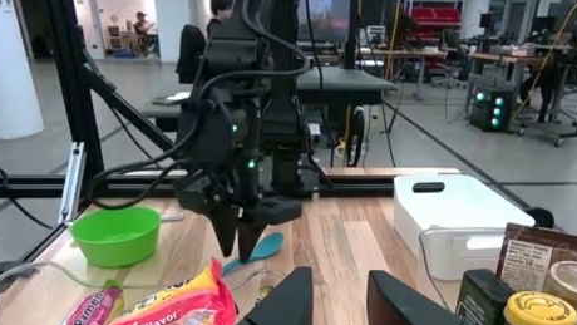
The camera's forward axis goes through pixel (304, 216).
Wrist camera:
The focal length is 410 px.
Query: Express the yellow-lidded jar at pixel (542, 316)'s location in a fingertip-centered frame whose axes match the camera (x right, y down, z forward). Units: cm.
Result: (16.6, 5.6, 19.1)
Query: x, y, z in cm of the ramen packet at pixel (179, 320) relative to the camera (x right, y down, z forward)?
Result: (-8.5, 7.1, 27.8)
